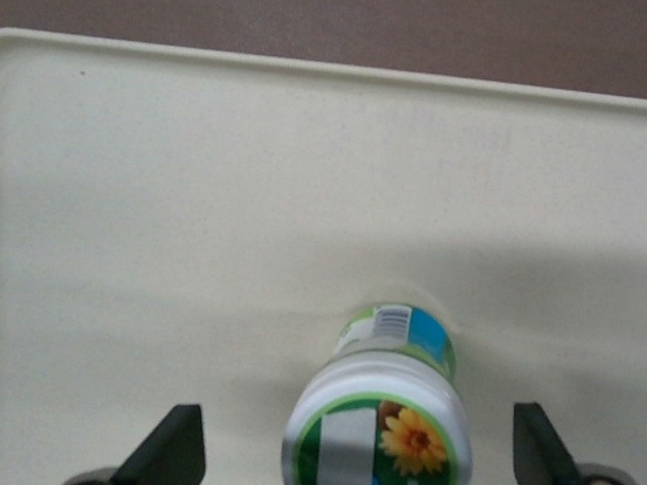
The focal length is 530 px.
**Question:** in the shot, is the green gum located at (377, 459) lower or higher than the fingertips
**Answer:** lower

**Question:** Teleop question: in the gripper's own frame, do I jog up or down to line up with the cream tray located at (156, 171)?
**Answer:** up

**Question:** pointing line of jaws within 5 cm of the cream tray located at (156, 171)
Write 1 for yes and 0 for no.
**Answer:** 0

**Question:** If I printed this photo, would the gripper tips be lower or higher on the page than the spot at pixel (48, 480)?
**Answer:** higher

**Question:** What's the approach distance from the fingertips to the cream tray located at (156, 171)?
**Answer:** roughly 3.3 in

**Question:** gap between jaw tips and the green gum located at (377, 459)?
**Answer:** roughly 0.6 in

